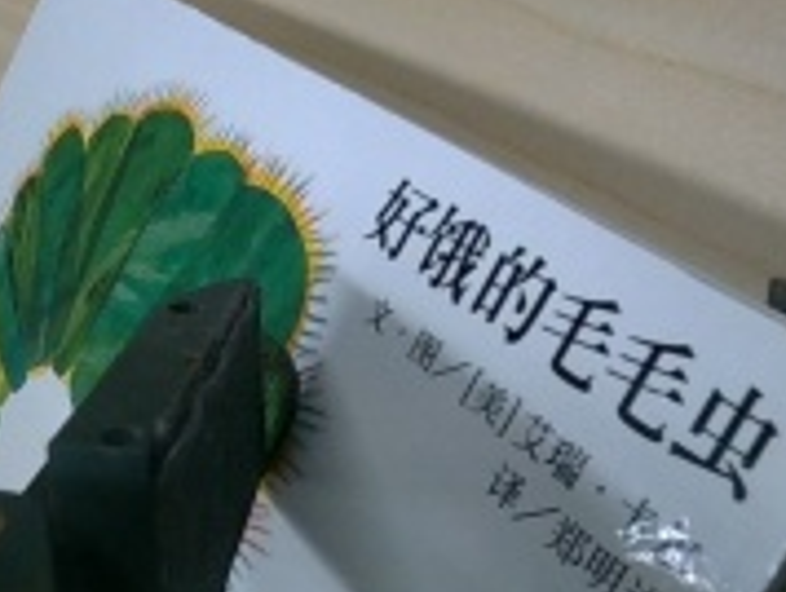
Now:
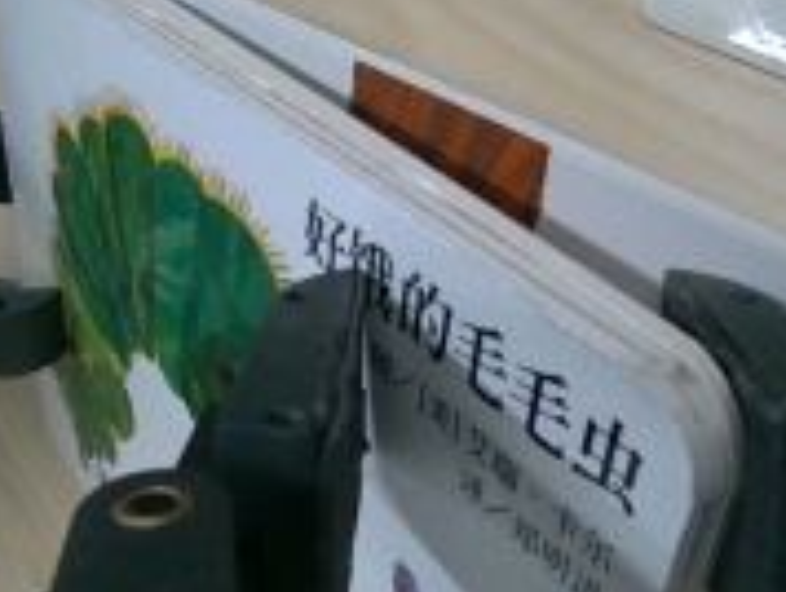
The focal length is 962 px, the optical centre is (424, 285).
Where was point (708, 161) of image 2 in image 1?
[505, 2]
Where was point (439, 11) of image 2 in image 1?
out of view
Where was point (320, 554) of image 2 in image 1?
on the gripper
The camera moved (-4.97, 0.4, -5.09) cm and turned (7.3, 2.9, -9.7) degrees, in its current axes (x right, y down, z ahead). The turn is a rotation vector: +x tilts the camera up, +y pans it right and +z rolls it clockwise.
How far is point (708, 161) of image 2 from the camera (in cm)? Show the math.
Same point in image 1: (505, 2)
Lens distortion: small
Corrected for the turn = (505, 2) rotated by (-7.3, -2.9, 9.7) degrees = (490, 144)
Parallax in x = 490 − 708 = -218 px
Pixels from centre = 490 − 424 = 66 px
Depth = (focal length × move right − pixels from centre × move ahead) / parallax = (962 × (-4.97) − 66 × (-5.09)) / (-218) = (-4781.14 − (-335.94)) / (-218) = -4445.2 / (-218) = 20.4 cm
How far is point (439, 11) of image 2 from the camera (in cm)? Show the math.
Same point in image 1: out of view, so can't triangulate
Estimated depth ≈ 25.9 cm
